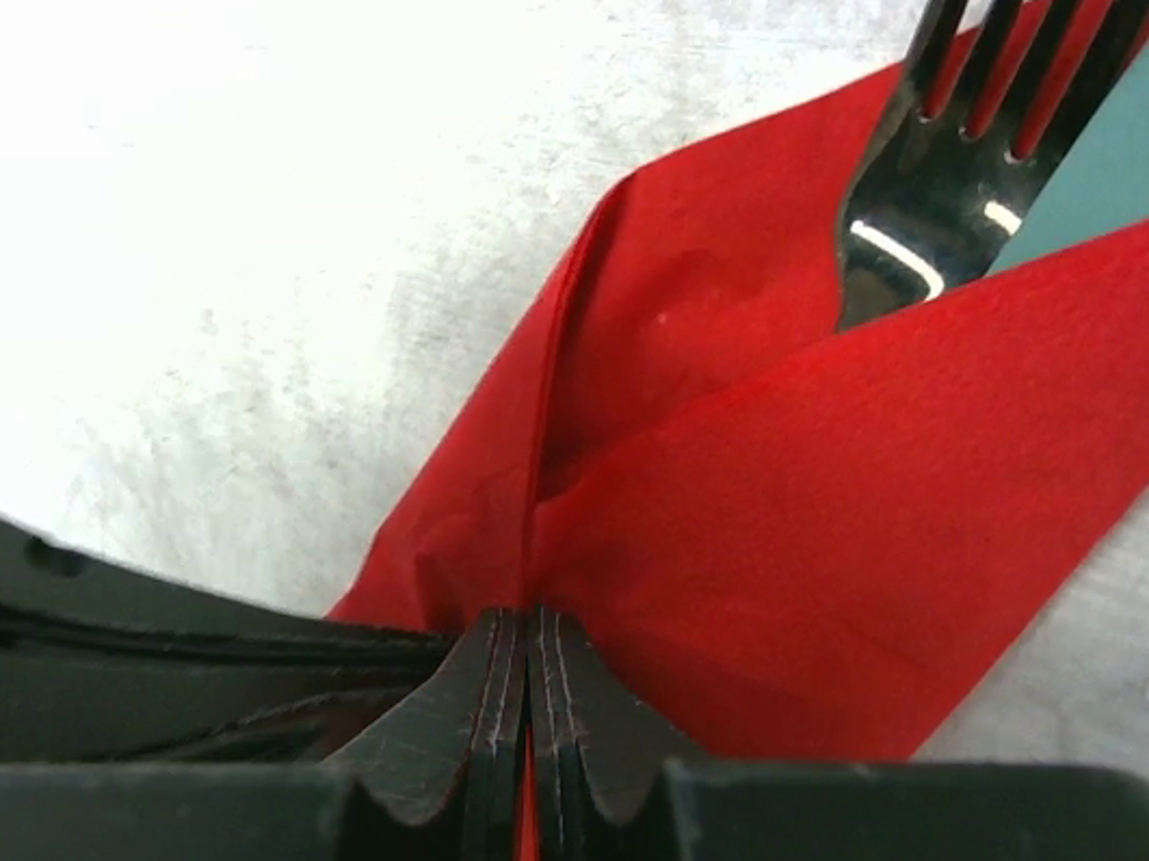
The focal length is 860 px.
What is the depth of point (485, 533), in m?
0.149
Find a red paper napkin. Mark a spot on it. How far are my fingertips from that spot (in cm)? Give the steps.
Where the fingertips would meet: at (513, 617), depth: about 14.9 cm
Red paper napkin: at (801, 524), depth: about 11.6 cm
Forward = object depth - fingertip depth = 11.6 - 14.9 = -3.3 cm
Right of the fingertips: about 4.0 cm
Down from the fingertips: about -1.7 cm
Straight-line distance = sqrt(forward^2 + right^2 + down^2) = sqrt((-3.3)^2 + 4.0^2 + (-1.7)^2) = 5.5 cm
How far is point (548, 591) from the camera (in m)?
0.146
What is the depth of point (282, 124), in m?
0.195
